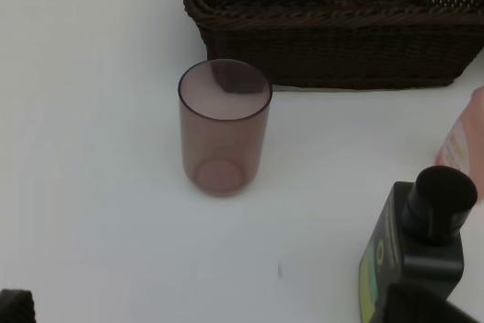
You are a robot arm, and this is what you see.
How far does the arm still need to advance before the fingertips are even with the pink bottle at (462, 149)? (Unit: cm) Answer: 30.7 centimeters forward.
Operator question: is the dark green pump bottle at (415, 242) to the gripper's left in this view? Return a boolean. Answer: false
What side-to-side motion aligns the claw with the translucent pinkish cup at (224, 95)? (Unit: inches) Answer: Probably 0.9 inches right.
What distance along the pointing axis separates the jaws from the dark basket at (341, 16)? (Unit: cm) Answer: Still 37.0 centimeters.
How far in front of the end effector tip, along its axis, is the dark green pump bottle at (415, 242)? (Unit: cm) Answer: Close to 17.0 centimeters.
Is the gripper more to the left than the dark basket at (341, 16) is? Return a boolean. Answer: true
